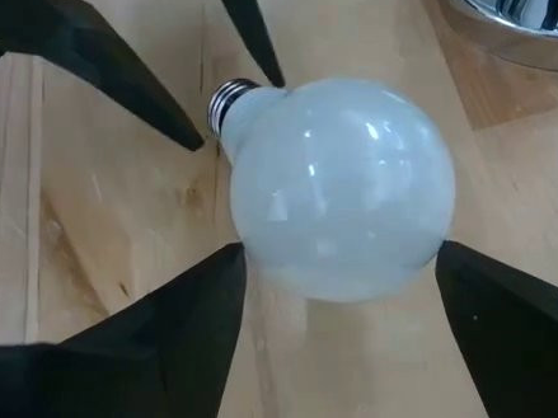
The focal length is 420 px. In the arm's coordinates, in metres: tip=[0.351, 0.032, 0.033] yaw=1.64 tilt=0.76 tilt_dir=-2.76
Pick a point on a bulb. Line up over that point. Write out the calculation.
Bulb: at (345, 187)
Spot straight below the gripper: (357, 263)
Gap right in the image ≈ 0.001 m
Gap up in the image ≈ 0.015 m
Image right, in the arm's axes = (cos(yaw), sin(yaw)) = (cos(1.64), sin(1.64)) = (-0.069, 0.998)
Image up, in the arm's axes = (-sin(yaw), cos(yaw)) = (-0.998, -0.069)
Move = gap right · image right + gap up · image up = 0.001 · (-0.069, 0.998) + 0.015 · (-0.998, -0.069) = (-0.015, 0.000) m
New position = tip + move = (0.351, 0.032) + (-0.015, 0.000) = (0.336, 0.032) m
Distance to move = √((-0.015)² + 0.000²) = 0.015 m
Lined up already (within 0.02 m)? 0.015 < 0.02, so yes
